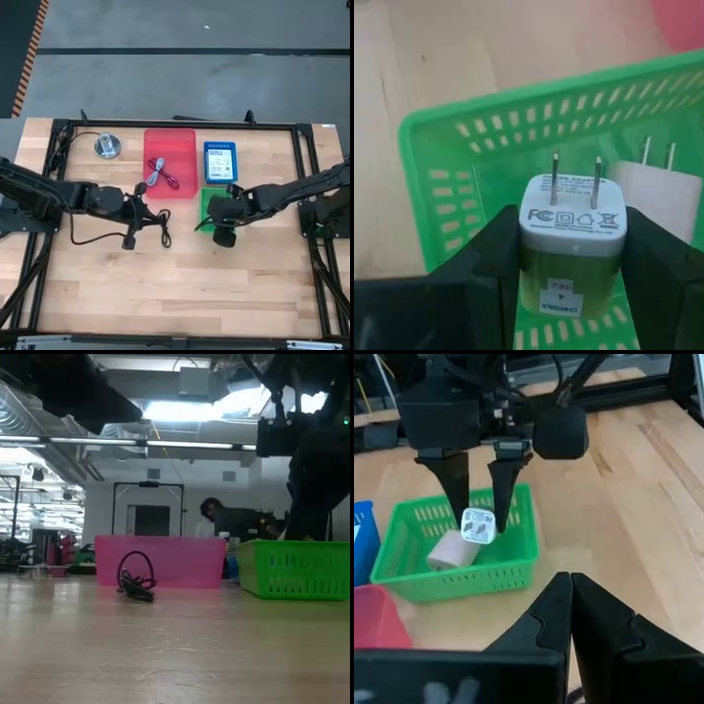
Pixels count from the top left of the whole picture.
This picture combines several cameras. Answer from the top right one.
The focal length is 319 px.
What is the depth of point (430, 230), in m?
0.11
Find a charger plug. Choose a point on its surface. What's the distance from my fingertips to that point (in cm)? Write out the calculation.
Where the fingertips would meet: at (577, 230), depth ~ 10.9 cm
Charger plug: at (573, 219), depth ~ 9.7 cm
Forward = object depth - fingertip depth = 9.7 - 10.9 = -1.2 cm
Right of the fingertips ~ -0.2 cm
Down from the fingertips ~ -0.5 cm
Straight-line distance = sqrt(forward**2 + right**2 + down**2) = sqrt((-1.2)**2 + (-0.2)**2 + (-0.5)**2) = 1.3 cm
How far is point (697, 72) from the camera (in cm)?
12.7
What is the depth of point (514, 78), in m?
0.17
